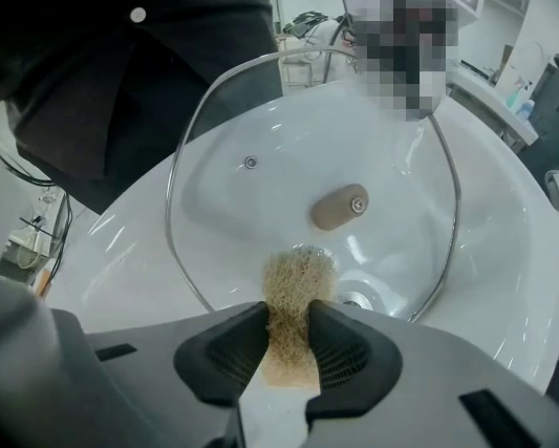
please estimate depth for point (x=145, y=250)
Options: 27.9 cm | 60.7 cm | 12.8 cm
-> 12.8 cm
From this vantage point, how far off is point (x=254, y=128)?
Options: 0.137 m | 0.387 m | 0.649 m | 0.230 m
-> 0.137 m
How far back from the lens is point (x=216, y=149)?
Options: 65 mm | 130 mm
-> 130 mm
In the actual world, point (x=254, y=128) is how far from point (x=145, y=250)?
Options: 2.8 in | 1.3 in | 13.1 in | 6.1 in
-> 6.1 in
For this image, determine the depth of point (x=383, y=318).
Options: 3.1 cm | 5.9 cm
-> 5.9 cm
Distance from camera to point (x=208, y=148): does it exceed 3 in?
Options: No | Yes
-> Yes
